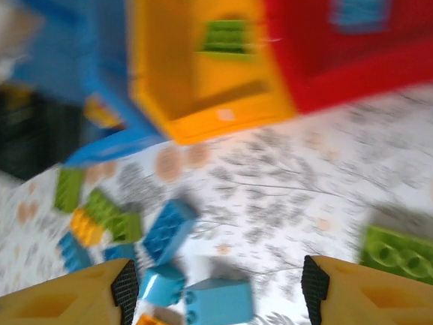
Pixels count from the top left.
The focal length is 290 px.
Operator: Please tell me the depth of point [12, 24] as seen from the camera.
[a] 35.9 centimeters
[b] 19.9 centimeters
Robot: b
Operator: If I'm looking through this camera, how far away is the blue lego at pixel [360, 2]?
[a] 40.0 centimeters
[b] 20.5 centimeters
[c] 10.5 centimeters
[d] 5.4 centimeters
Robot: b
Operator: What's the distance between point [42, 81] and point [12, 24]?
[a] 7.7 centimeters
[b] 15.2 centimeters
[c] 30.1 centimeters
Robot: b
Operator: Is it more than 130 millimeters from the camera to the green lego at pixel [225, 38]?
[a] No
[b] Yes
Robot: b
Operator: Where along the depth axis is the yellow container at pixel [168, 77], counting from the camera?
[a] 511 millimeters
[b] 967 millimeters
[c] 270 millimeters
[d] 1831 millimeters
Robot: c
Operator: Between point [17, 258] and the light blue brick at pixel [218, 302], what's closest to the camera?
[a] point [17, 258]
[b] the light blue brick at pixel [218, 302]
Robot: b
